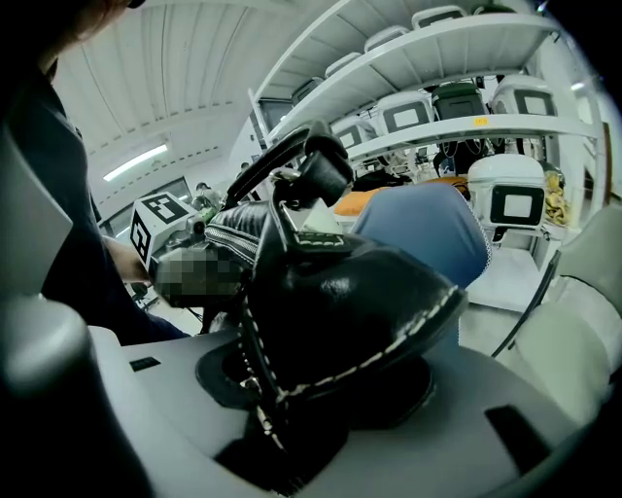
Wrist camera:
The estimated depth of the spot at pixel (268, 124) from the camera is 156 in.
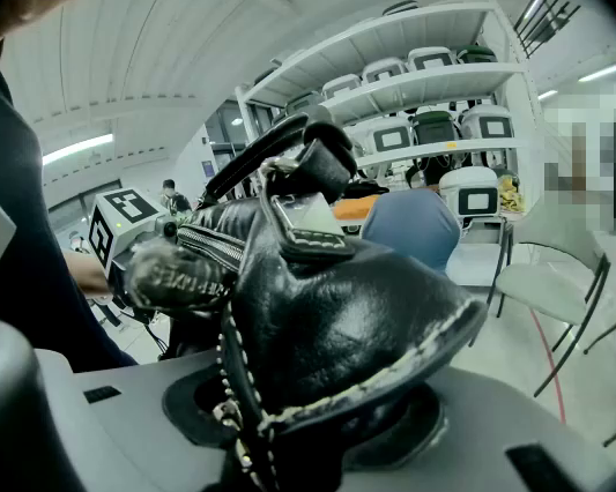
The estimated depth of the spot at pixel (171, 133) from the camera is 99 in.
